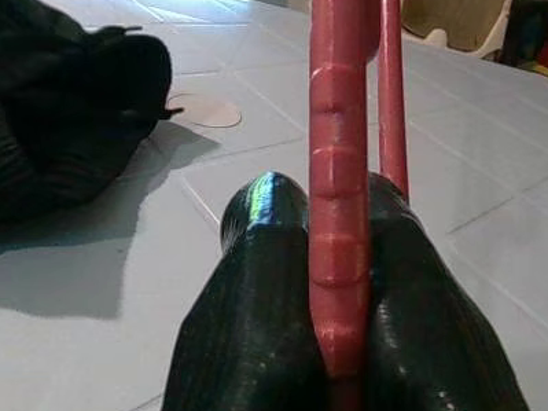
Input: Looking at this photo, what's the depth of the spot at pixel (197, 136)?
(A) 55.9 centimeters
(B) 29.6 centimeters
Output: B
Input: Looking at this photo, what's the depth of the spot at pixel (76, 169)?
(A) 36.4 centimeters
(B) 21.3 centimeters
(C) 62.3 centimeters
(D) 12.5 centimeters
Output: B
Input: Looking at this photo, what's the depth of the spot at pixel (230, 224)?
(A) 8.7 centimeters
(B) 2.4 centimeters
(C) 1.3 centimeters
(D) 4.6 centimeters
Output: A
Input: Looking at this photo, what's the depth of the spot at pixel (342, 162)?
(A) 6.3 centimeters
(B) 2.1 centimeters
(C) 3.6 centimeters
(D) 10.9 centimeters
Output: A
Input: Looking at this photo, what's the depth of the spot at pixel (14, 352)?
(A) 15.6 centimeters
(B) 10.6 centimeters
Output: A
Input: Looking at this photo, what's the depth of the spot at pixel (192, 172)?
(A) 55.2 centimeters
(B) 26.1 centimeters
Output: B
